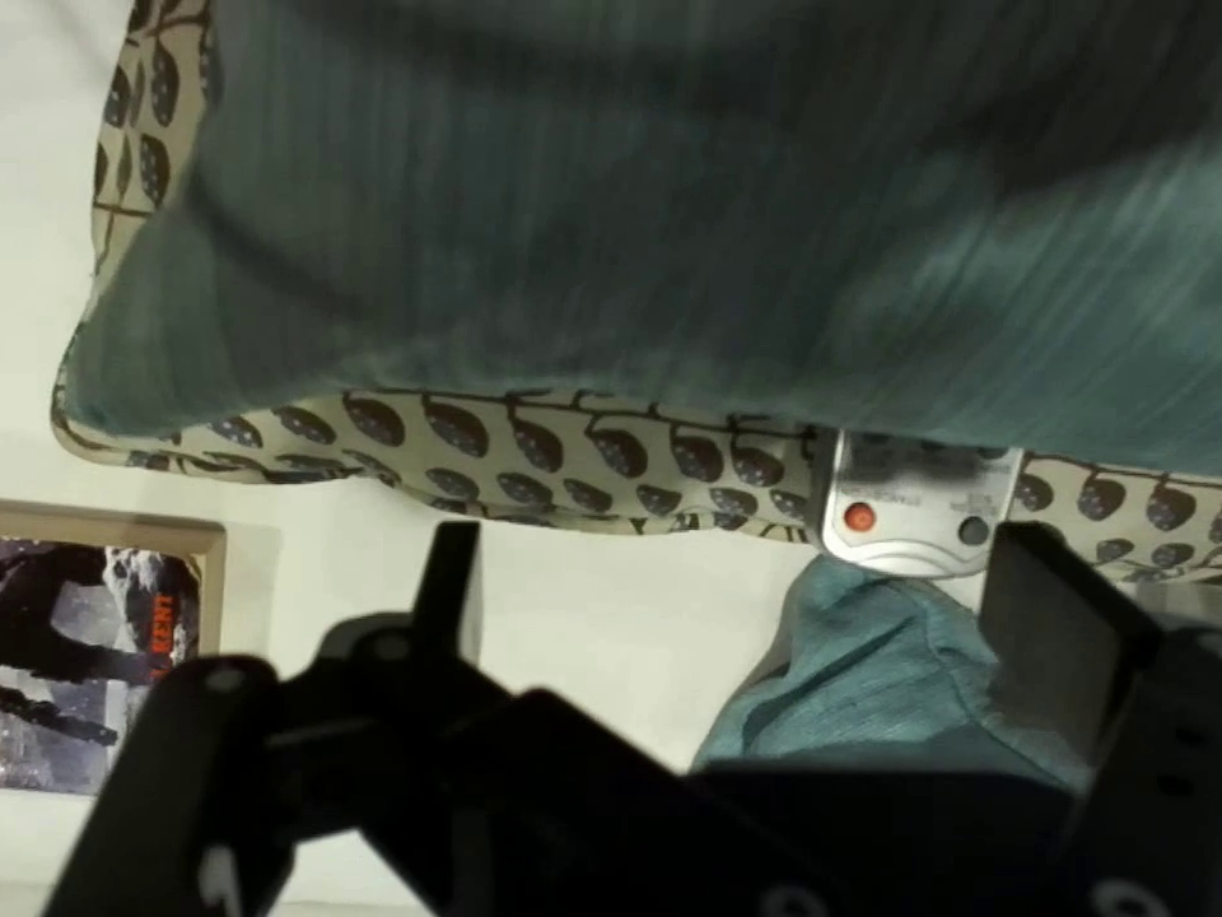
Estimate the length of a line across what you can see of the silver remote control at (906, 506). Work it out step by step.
Actual size ≈ 4.4 cm
Opposite edges: (826, 498), (1002, 516)
Apparent size = √((1002 − 826)² + (516 − 498)²) = 177 px
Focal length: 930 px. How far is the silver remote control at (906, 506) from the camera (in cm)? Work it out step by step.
Distance = focal length × actual size / apparent size = 930 × 4.4 / 177 = 23.1 cm
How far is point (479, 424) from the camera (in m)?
0.248
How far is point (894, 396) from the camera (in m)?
0.143
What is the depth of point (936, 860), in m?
0.085
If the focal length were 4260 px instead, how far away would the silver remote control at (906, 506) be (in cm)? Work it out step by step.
Distance = focal length × actual size / apparent size = 4260 × 4.4 / 177 = 105.9 cm
